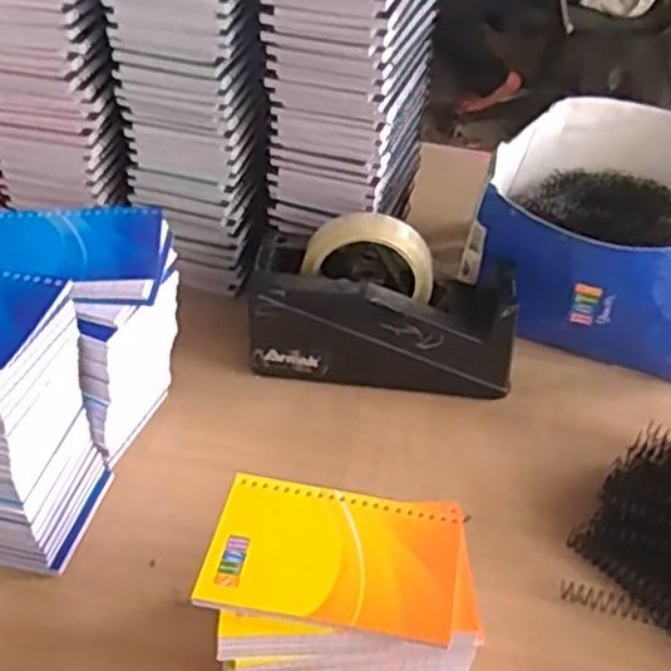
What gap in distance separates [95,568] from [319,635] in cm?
19.2

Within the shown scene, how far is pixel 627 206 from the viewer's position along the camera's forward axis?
2.504 feet

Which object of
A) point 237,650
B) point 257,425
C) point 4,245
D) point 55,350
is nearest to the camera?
point 237,650

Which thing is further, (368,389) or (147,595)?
(368,389)

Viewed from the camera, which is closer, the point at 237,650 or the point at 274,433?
the point at 237,650

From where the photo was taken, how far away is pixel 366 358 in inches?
25.53

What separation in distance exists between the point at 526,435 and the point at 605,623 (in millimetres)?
169

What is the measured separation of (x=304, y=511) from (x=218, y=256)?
319mm

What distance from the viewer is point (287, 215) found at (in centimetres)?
69.7

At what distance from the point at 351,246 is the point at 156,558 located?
268 millimetres

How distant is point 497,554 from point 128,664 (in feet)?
0.81

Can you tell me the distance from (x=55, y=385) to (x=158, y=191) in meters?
0.26

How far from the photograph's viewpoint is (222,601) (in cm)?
42.3

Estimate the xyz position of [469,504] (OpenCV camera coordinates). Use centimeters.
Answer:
(9.8, 12.3, 58.5)

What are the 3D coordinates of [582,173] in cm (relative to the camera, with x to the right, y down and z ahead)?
(24.9, -16.3, 81.2)

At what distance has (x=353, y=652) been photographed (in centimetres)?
42.8

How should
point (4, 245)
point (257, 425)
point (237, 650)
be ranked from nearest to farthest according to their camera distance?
1. point (237, 650)
2. point (4, 245)
3. point (257, 425)

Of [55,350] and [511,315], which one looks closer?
[55,350]

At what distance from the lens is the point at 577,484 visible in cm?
60.6

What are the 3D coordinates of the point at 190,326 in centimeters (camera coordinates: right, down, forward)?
(-12.6, -0.8, 71.1)

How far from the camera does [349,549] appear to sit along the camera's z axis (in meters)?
0.44

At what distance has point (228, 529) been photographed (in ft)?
1.48

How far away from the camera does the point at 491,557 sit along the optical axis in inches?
21.47
